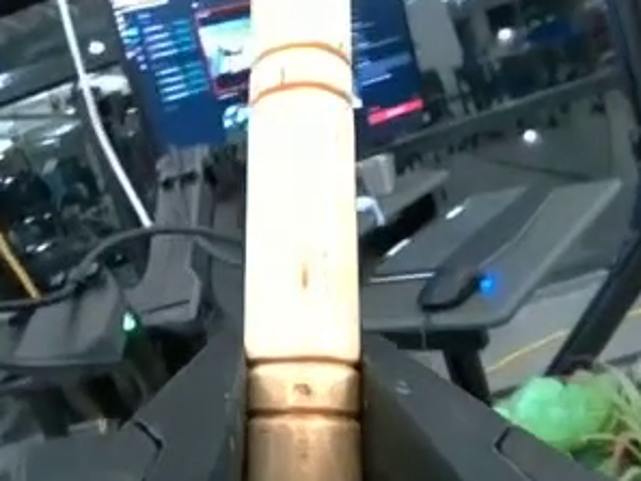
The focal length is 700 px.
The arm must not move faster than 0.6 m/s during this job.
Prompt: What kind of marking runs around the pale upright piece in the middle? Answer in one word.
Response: Rings

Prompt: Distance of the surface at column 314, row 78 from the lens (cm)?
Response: The depth is 12 cm.

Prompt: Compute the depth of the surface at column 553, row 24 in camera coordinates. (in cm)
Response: About 346 cm.

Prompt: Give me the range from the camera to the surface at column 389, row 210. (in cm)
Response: Estimated at 134 cm.

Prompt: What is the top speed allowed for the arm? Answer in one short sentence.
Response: The arm may move at up to 0.6 m/s.

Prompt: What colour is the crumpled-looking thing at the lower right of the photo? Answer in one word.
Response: Green

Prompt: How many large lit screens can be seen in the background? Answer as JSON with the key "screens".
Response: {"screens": 1}

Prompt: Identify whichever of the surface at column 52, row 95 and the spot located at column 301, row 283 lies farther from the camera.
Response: Probably the surface at column 52, row 95.

